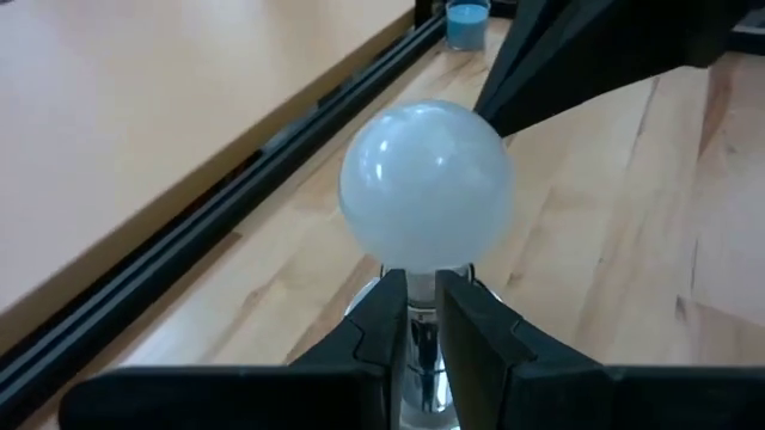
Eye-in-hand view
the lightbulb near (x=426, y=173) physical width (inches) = 2.0
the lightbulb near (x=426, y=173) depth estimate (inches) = 4.0
